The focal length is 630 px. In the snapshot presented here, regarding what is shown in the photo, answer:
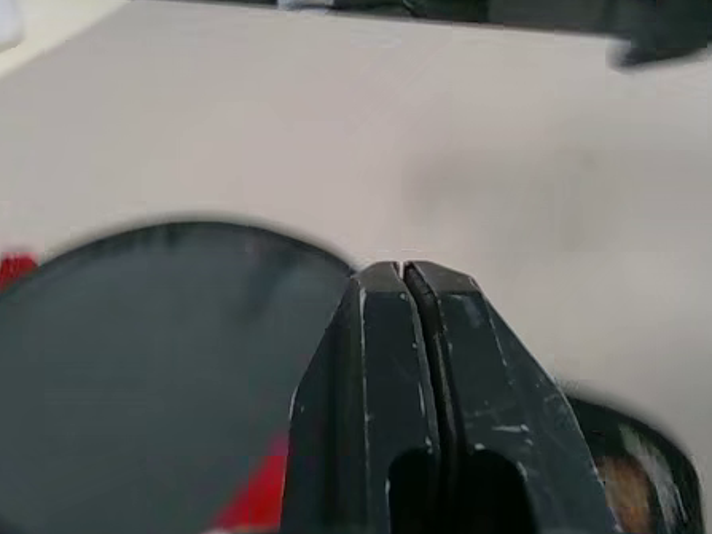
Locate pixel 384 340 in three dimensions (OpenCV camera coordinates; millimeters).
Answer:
(3, 8, 72)

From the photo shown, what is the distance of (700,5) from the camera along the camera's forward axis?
0.19 meters

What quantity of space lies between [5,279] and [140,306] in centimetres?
7.3

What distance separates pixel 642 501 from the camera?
22.0cm

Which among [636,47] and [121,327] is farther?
[121,327]

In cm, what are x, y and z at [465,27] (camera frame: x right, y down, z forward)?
(11.3, -24.7, 63.4)

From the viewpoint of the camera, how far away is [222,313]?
0.29 m

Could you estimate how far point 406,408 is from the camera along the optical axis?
0.07 m

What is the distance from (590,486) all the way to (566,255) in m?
0.30

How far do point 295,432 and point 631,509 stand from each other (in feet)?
0.58

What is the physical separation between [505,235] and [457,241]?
0.03 metres

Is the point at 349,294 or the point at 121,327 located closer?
the point at 349,294

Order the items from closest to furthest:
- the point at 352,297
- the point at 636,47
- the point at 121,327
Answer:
1. the point at 352,297
2. the point at 636,47
3. the point at 121,327

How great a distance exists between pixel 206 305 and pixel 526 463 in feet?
0.82

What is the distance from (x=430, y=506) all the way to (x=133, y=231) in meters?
0.30

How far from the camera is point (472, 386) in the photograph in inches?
2.66

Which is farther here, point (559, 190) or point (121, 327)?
point (559, 190)

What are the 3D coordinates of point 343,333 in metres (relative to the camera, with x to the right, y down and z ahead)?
(-0.002, 0.008, 0.076)

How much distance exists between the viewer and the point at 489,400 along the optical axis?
0.07m

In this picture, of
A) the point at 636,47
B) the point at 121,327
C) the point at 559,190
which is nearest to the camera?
the point at 636,47

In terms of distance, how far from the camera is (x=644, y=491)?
0.22m

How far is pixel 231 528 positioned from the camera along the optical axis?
0.20 metres

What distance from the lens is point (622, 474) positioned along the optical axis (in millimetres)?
217
